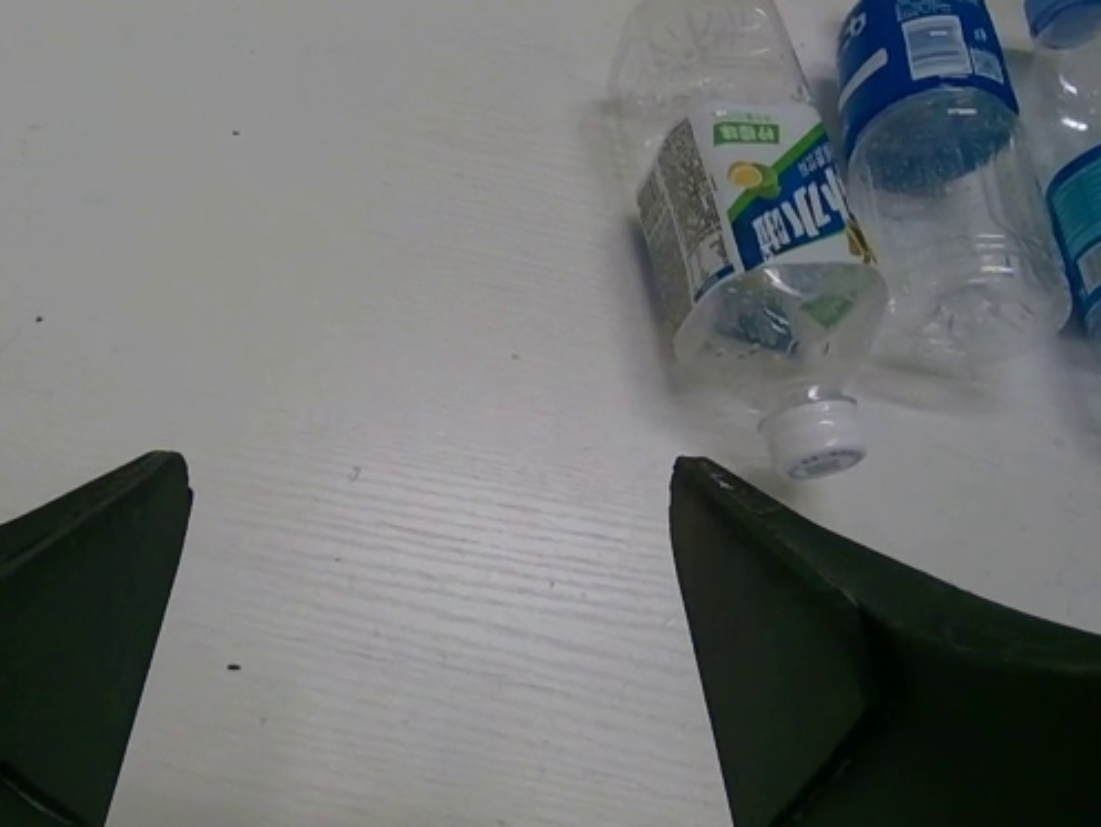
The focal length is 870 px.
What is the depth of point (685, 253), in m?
0.305
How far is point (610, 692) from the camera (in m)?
0.273
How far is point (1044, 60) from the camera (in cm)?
38.3
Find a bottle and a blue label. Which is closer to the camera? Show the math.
Bottle: at (769, 289), depth ≈ 28.0 cm
Blue label: at (922, 34), depth ≈ 34.5 cm
Comparison: 28.0 < 34.5
Closer to the camera: bottle
